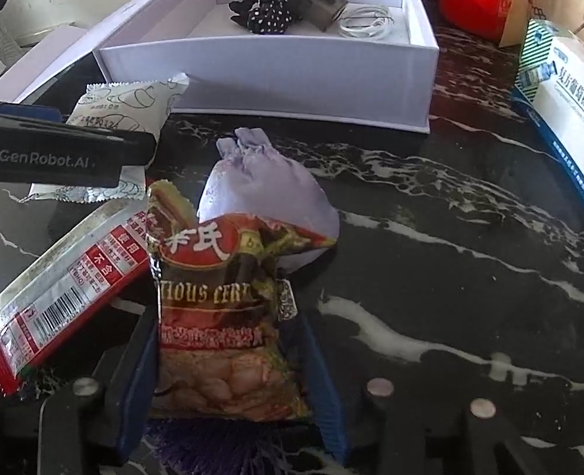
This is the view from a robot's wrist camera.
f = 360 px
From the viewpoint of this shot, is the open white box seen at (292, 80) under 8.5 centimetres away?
no
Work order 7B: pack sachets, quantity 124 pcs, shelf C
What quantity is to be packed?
124 pcs
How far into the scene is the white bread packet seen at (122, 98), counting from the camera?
18.9 centimetres
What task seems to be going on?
picking up small packets
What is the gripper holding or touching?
a shiny orange-brown and red packet
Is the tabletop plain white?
no
